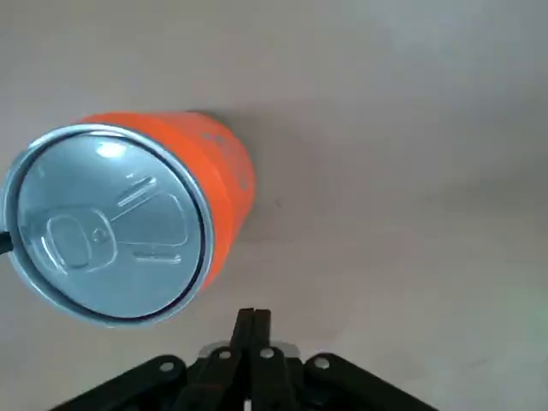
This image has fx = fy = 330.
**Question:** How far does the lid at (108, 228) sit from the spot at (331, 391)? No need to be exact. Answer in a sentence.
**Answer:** A string stretched from the spot at (331, 391) to the lid at (108, 228) would measure 214 mm.

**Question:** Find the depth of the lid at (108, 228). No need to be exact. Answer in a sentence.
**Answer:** The image puts the lid at (108, 228) at a depth of 249 mm.

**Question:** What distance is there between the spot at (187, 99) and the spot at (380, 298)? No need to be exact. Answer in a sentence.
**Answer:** The 3D distance between the spot at (187, 99) and the spot at (380, 298) comes to 384 mm.

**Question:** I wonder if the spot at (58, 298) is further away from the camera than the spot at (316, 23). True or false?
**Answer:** false

